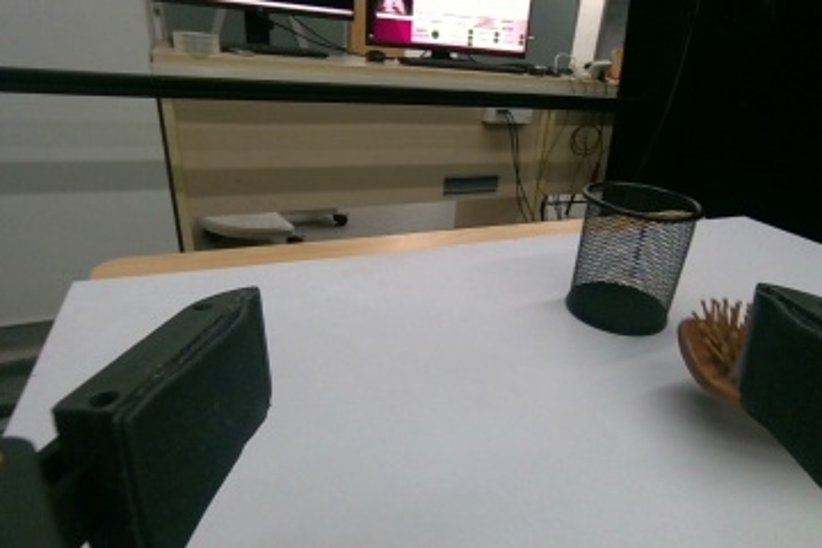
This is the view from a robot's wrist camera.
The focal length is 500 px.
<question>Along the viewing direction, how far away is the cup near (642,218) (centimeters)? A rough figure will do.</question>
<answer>34 cm</answer>
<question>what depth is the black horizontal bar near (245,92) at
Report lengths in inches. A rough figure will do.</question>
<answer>40 in</answer>
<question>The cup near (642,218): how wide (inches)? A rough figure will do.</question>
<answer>3 in</answer>
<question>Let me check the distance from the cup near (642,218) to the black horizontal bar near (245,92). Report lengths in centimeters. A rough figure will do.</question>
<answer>94 cm</answer>
